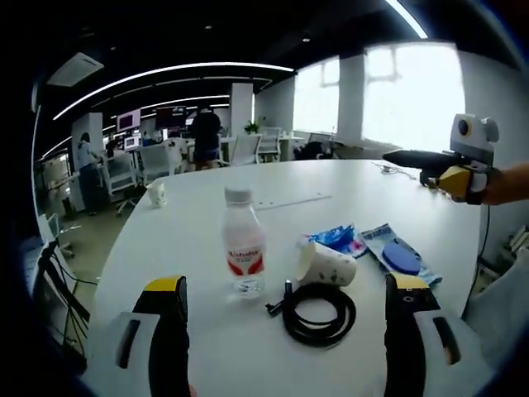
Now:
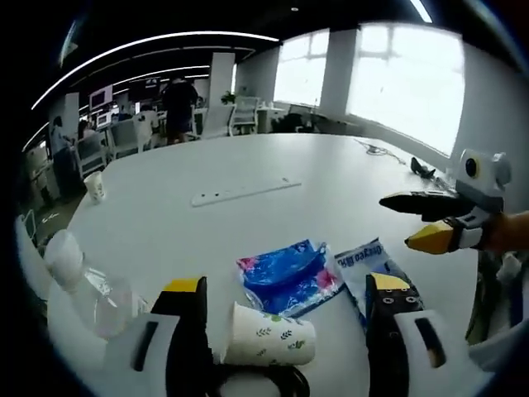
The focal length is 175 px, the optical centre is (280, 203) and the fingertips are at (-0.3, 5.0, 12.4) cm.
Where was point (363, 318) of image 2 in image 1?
[383, 266]
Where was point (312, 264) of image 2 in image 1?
[346, 235]
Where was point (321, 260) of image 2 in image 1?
[351, 234]
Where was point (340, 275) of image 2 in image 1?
[365, 244]
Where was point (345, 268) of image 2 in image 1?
[367, 240]
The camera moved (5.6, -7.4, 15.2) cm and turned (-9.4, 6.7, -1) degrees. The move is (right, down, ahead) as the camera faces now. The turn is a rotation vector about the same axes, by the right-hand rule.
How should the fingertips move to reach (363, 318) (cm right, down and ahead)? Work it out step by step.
Same point in image 1: (383, 266)
Lens distortion: too large to triangulate
Depth ≈ 17.9 cm
Right of the camera ≈ 11.1 cm
Down from the camera ≈ 15.4 cm
From the fingertips = (right, down, depth) - fingertips = (11.1, 15.4, 17.9) - (-0.3, 5.0, 12.4) = (11.4, 10.4, 5.5) cm
Is that point where the fingertips would close? no
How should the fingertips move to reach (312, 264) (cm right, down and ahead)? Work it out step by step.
Same point in image 1: (346, 235)
Lens distortion: small
Corrected for the turn = (346, 235) rotated by (9.4, -6.7, 1) degrees = (322, 206)
Shift in y = 206 - 264 = -58 px
Pixels from centre = 206 - 203 = 3 px
Depth = (focal length × move down - pixels from centre × move ahead) / shift = (175 × (-7.4) - 3 × 15.2) / (-58) = (-1295 - 45.6) / (-58) = -1340.6 / (-58) = 23.1 cm
Right of the camera ≈ 4.4 cm
Down from the camera ≈ 8.3 cm
From the fingertips = (right, down, depth) - fingertips = (4.4, 8.3, 23.1) - (-0.3, 5.0, 12.4) = (4.7, 3.3, 10.7) cm
Is that point where the fingertips would close? no
